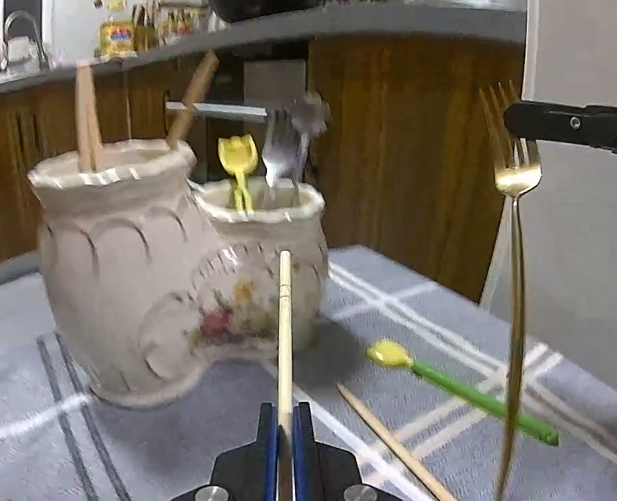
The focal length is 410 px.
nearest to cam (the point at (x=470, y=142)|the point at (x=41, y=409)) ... The point at (x=41, y=409)
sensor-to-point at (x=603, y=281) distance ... 30.1 cm
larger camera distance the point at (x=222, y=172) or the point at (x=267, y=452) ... The point at (x=222, y=172)
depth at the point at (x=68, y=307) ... 17.1 cm
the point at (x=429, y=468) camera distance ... 18.2 cm
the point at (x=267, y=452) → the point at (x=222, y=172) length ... 95.8 cm
